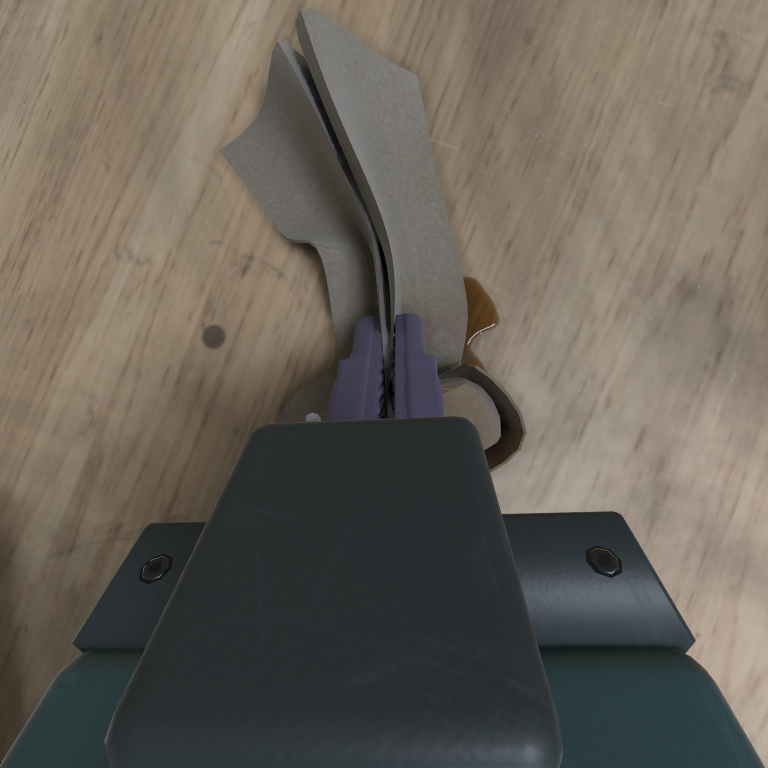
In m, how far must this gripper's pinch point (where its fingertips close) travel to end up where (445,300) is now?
0.029

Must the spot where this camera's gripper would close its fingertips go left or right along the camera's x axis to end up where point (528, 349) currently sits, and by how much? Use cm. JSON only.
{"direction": "right", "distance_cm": 6.5}

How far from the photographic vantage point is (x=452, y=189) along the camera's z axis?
183 millimetres

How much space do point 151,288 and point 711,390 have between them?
0.885ft

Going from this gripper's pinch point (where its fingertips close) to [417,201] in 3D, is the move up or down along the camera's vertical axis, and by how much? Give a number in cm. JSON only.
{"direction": "up", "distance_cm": 6.3}

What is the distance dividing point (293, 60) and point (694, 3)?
7.45 inches

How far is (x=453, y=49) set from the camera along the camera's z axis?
185 mm

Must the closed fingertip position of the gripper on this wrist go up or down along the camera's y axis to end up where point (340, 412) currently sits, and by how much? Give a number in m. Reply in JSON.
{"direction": "down", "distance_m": 0.031}

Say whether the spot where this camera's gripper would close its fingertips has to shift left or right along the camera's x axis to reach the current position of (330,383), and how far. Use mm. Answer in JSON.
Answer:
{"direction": "left", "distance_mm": 27}

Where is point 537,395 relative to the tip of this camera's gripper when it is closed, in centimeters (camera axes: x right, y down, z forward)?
(6.8, 2.8, 0.9)

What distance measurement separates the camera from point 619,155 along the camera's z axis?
17.8 cm

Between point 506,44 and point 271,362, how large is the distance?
0.191 meters

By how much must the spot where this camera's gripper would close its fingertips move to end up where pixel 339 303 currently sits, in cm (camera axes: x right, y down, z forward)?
(-2.3, -1.4, 0.9)

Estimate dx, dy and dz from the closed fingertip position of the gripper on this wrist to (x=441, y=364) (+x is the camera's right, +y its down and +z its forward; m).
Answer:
(0.023, 0.014, 0.002)

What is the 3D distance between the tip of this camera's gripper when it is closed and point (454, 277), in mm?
39

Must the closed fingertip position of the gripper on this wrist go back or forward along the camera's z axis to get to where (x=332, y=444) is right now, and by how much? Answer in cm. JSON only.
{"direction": "back", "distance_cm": 12.0}

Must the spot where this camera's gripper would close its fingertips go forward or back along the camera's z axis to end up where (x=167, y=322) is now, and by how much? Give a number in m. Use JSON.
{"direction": "forward", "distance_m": 0.023}

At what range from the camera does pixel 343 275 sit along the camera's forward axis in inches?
6.75

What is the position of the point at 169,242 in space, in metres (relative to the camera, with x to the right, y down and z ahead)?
(-0.108, -0.071, 0.192)

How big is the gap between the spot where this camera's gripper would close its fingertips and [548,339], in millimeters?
74
